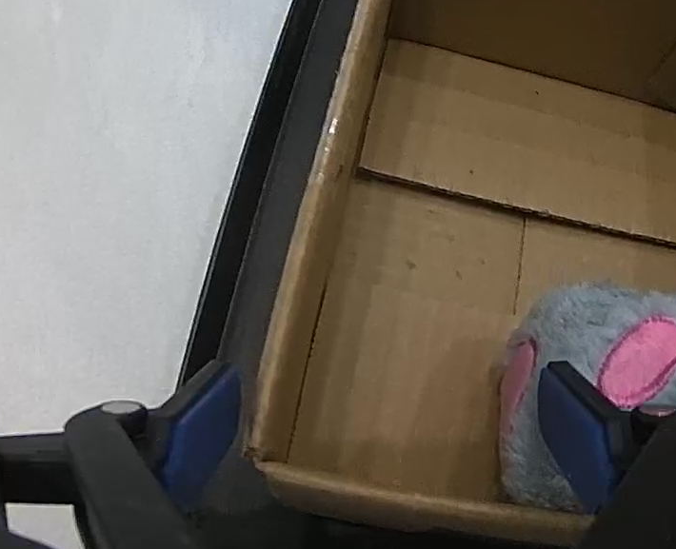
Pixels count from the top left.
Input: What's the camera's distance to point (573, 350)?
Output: 0.161 meters
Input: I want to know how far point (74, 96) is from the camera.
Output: 0.276 meters
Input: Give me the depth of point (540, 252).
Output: 0.252 meters
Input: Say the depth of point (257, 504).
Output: 0.224 meters
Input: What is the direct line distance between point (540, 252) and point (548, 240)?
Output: 0.007 meters
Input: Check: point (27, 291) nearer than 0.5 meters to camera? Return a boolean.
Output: true
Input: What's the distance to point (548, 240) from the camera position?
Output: 0.255 meters
